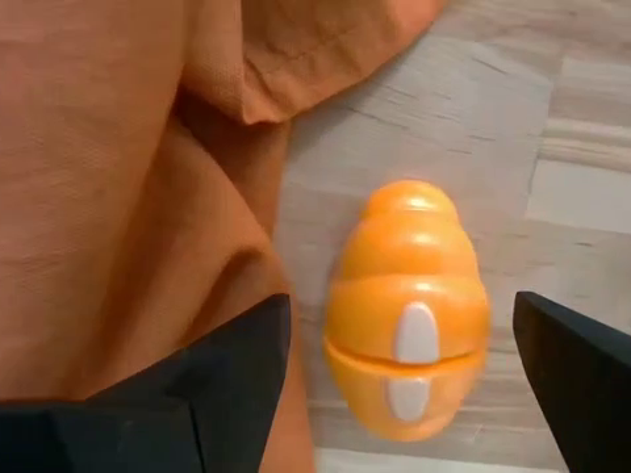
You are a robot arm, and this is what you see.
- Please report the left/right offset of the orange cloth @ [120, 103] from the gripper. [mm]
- 48 millimetres left.
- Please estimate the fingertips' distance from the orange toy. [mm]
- 15 millimetres.
